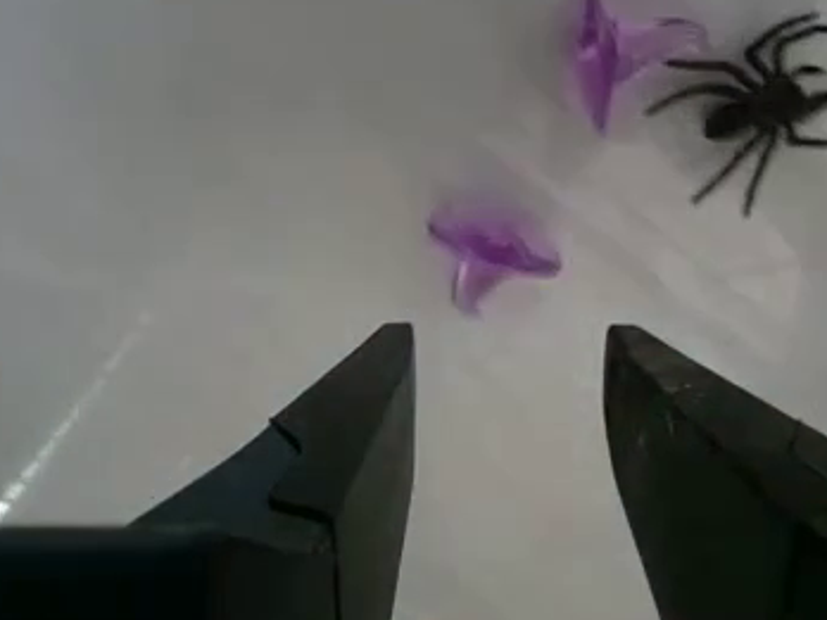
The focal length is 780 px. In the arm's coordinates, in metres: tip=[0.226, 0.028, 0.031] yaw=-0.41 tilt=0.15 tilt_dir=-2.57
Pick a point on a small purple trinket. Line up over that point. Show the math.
Small purple trinket: pixel (497, 245)
Spot straight below the gripper: (527, 248)
Offset right in the picture ~ -0.006 m
Offset up in the picture ~ 0.001 m
Picture right, in the arm's axes = (cos(yaw), sin(yaw)) = (cos(-0.41), sin(-0.41)) = (0.917, -0.399)
Picture up, in the arm's axes = (-sin(yaw), cos(yaw)) = (0.399, 0.917)
Move = offset right * picture right + offset up * picture up = -0.006 * (0.917, -0.399) + 0.001 * (0.399, 0.917) = (-0.005, 0.003) m
Target = tip + move = (0.226, 0.028) + (-0.005, 0.003) = (0.221, 0.031) m
Length of the move = sqrt((-0.005)**2 + 0.003**2) = 0.006 m
Lined up already (within 0.02 m)? 0.006 < 0.02, so yes
